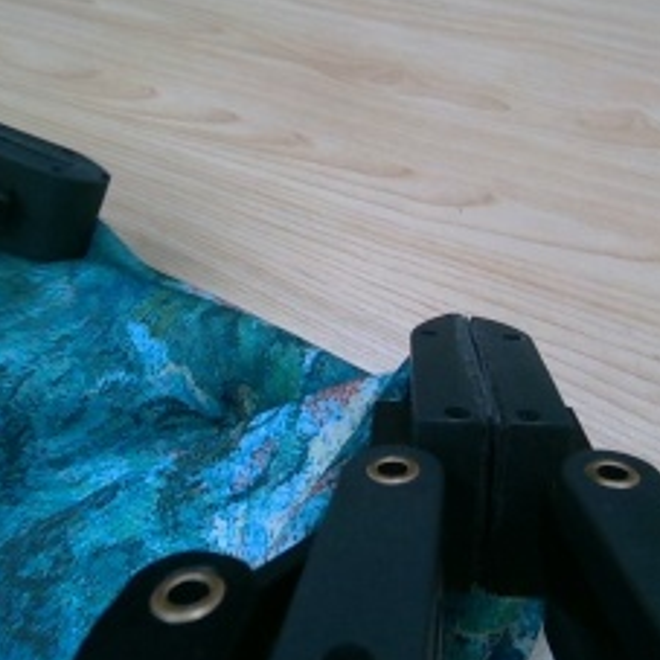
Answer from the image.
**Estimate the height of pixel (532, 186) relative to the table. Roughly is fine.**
0 cm.

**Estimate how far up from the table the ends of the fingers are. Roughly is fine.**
5 cm.

